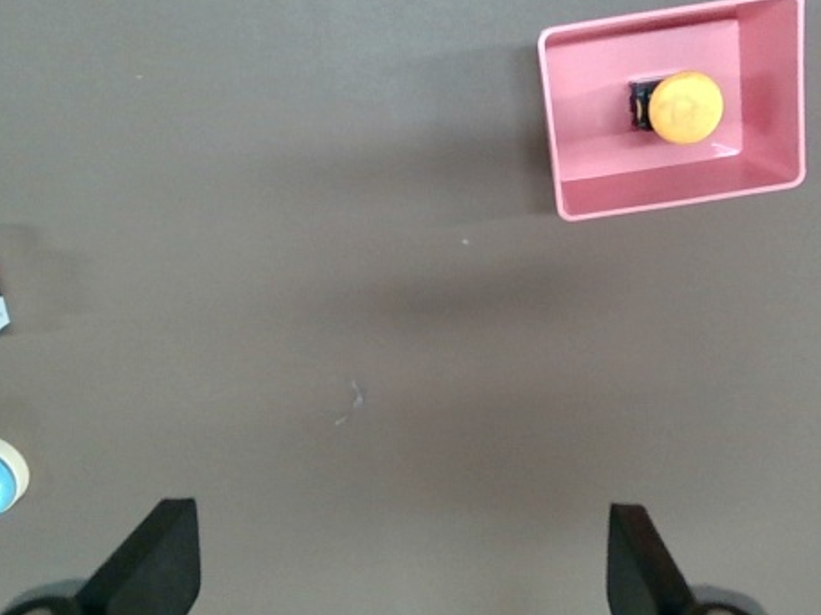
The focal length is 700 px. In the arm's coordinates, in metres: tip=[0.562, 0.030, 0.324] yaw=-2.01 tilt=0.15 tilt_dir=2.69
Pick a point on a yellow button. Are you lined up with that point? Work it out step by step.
Yellow button: at (684, 110)
Where the gripper would land: (435, 228)
Gap right in the image ~ 0.138 m
Gap up in the image ~ 0.081 m
Image right, in the arm's axes = (cos(yaw), sin(yaw)) = (cos(-2.01), sin(-2.01)) = (-0.425, -0.905)
Image up, in the arm's axes = (-sin(yaw), cos(yaw)) = (0.905, -0.425)
Move = gap right * image right + gap up * image up = 0.138 * (-0.425, -0.905) + 0.081 * (0.905, -0.425) = (0.015, -0.159) m
New position = tip + move = (0.562, 0.030) + (0.015, -0.159) = (0.577, -0.129) m
Distance to move = sqrt(0.015**2 + (-0.159)**2) = 0.160 m
Lined up (within 0.02 m)? 0.160 >= 0.02, so no
